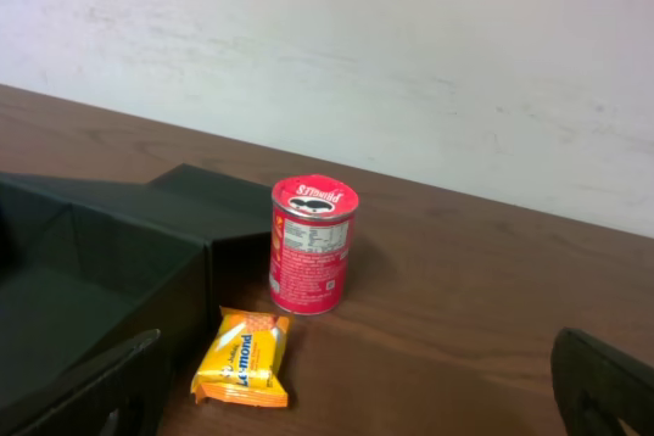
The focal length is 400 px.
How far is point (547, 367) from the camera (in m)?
0.33
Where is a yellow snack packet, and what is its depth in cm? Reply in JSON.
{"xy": [234, 379], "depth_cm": 25.1}
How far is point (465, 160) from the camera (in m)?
0.59
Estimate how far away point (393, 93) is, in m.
0.58
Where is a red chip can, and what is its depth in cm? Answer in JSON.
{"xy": [316, 202], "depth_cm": 31.3}
